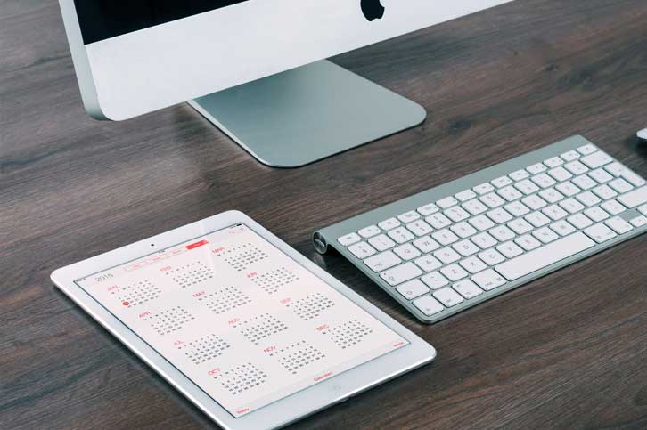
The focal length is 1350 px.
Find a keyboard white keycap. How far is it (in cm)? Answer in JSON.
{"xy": [544, 256], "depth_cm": 101.9}
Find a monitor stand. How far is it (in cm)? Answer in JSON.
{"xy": [307, 114], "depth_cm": 122.6}
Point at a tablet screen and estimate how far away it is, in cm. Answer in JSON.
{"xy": [241, 318], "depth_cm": 96.2}
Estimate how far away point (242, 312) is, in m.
0.97
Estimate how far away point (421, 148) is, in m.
1.19
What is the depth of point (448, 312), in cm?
97.1
